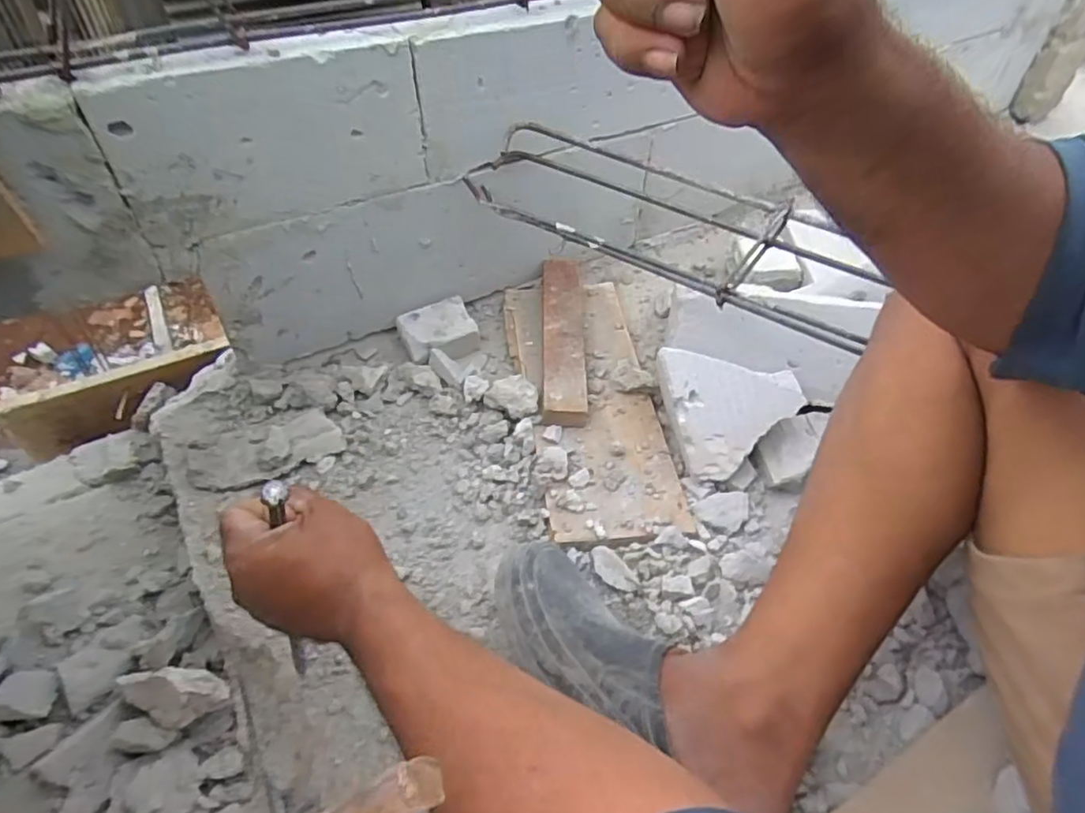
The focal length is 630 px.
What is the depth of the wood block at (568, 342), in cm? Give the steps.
Opposite edges: (564, 258), (566, 426)
True span: about 22.0 cm
Span in the image = sqrt((566 - 564)^2 + (426 - 258)^2) = 168 px
Distance from the camera = focal length * true span / span in the image = 630 * 22.0 / 168 = 82.5 cm
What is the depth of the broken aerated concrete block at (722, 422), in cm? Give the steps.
Opposite edges: (663, 402), (805, 402)
True span: about 15.9 cm
Span in the image = 805 - 663 = 142 px
Distance from the camera = focal length * true span / span in the image = 630 * 15.9 / 142 = 70.5 cm
